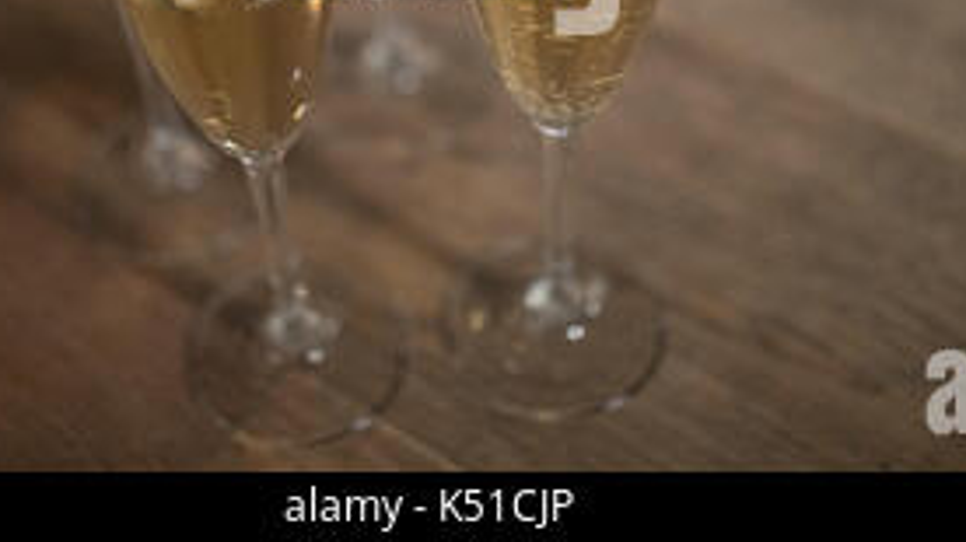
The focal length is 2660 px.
Is the separation between the glass base at (551,337) and the camera under 0.32 m?
A. Yes
B. No
B. No
Camera-to-glass stem at (274,232) range?
A. 0.507 m
B. 0.348 m
C. 0.739 m
D. 0.239 m
C. 0.739 m
Would the champagne flute at (565,78) be more than 0.3 m from the camera in this shot?
A. No
B. Yes
B. Yes
Please tell me the depth of the point at (180,267) as seen from the camera.
A. 0.422 m
B. 0.124 m
C. 0.229 m
D. 0.777 m
D. 0.777 m
what is distance of the point at (162,222) to the camera
A. 0.789 m
B. 0.483 m
A. 0.789 m
I want to know how far the point at (89,267) is from the camera.
A. 0.415 m
B. 0.769 m
B. 0.769 m
Compute the depth of the point at (397,110) in camera coordinates.
A. 1.747 m
B. 0.812 m
B. 0.812 m
